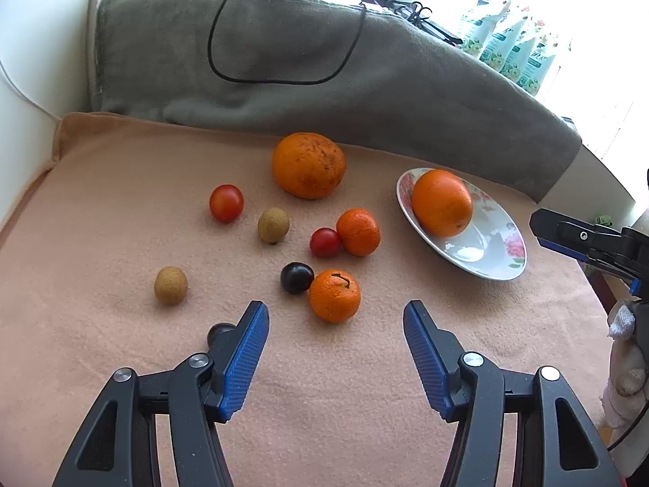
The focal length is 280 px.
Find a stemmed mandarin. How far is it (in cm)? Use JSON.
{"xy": [335, 295], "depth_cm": 17.6}
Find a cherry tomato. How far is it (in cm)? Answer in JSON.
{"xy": [226, 203], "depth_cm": 21.5}
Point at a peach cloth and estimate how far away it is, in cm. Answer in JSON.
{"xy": [343, 408], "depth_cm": 14.5}
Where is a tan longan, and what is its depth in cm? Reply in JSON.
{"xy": [170, 285], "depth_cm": 15.4}
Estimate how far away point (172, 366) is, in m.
0.13
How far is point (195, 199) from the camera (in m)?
0.23
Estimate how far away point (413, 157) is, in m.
0.39
